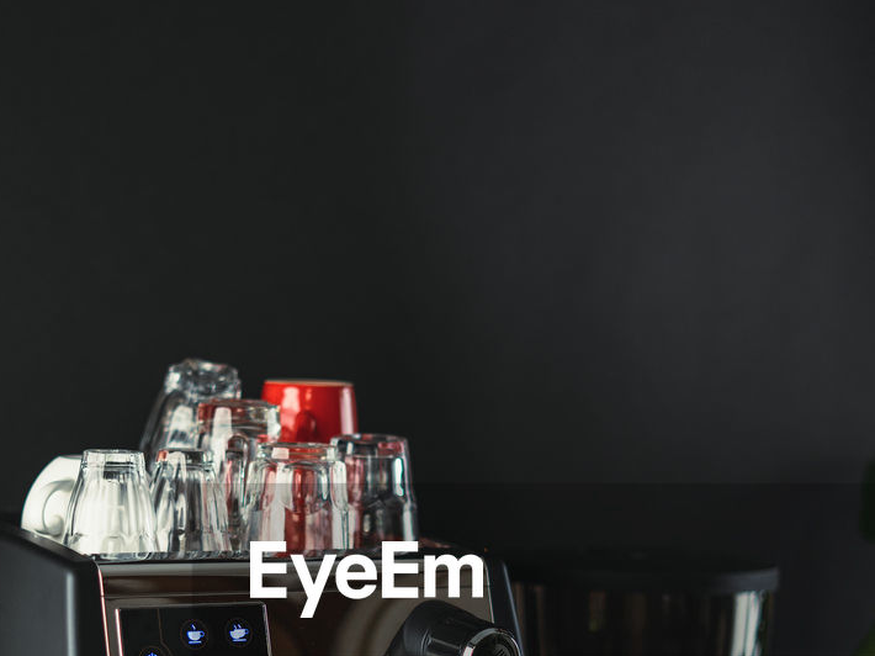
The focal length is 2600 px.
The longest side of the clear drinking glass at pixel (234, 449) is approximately 0.09 metres.
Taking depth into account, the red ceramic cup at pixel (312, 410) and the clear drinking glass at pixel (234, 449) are 0.14 metres apart.
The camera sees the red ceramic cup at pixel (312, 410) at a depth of 1.70 metres.
